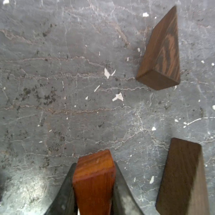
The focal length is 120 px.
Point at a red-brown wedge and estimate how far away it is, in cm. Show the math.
Location: (93, 185)
Endpoints: (72, 182), (114, 182)
Size in pixels = 114 - 72 = 42 px
Actual size ~ 2.4 cm
Distance from the camera = focal length * actual size / size in pixels = 120 * 2.4 / 42 = 6.9 cm
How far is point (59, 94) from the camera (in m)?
0.11
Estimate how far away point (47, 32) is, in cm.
11.2
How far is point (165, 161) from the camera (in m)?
0.12
